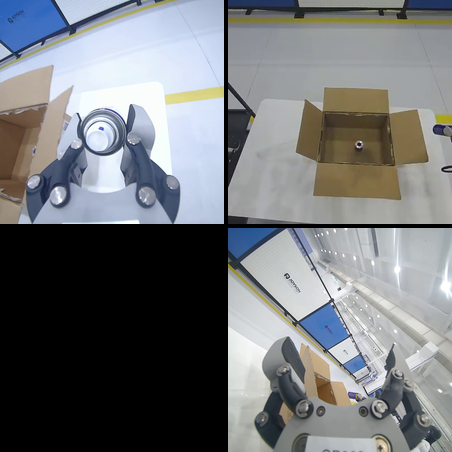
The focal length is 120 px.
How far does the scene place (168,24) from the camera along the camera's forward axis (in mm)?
1395

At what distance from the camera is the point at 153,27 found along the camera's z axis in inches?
57.32

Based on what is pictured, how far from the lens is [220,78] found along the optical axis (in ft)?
3.02

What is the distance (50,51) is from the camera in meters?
2.09

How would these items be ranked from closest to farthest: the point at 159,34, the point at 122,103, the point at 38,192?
the point at 38,192 → the point at 122,103 → the point at 159,34

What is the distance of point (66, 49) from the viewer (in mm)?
1919

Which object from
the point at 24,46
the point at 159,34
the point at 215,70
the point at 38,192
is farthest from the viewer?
the point at 24,46

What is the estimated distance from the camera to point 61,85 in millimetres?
1575

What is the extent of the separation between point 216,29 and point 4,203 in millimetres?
1908

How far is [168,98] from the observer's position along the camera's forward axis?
96.5 centimetres

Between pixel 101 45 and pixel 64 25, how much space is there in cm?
103.1

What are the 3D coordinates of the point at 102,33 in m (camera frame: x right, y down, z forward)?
(-0.151, -1.202, 1.779)

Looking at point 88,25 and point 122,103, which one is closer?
point 122,103

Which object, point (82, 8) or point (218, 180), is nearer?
point (218, 180)

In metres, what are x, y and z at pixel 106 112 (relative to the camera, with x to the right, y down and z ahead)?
(-0.005, 0.002, 0.117)

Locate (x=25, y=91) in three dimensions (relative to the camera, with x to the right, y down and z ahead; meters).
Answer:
(-0.267, -0.061, 0.358)

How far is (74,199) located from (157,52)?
58.50 inches

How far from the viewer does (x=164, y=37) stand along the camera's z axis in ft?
4.35

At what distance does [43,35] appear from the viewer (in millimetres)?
2192

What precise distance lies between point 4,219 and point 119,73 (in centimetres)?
131.2

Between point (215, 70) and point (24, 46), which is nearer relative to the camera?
point (215, 70)

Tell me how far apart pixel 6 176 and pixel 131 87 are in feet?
1.90

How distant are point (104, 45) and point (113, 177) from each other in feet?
5.59
